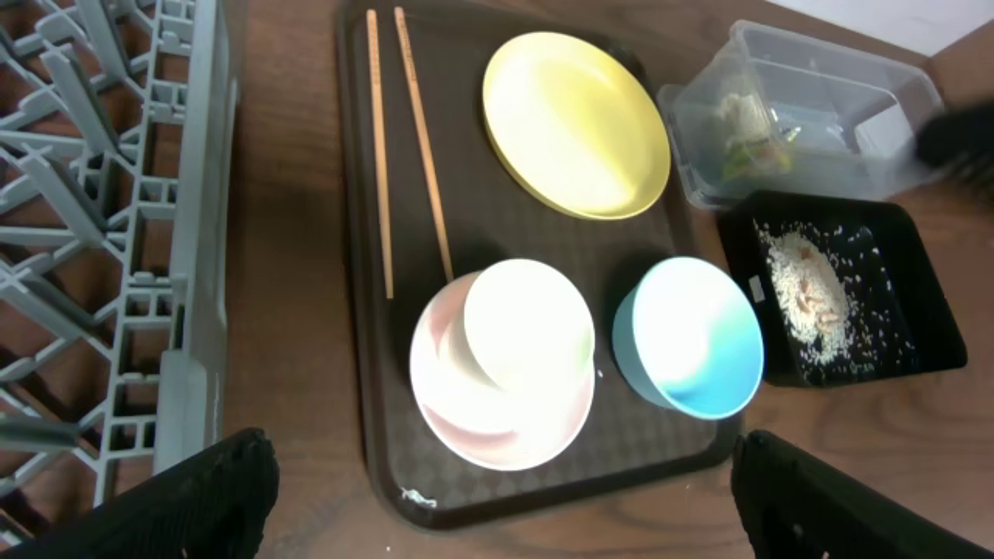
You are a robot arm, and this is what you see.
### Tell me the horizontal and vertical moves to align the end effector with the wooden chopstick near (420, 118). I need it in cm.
6.2 centimetres to the left, 1.4 centimetres up

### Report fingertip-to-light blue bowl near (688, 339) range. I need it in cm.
Approximately 35.4 centimetres

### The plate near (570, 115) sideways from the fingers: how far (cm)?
6.2 centimetres to the right

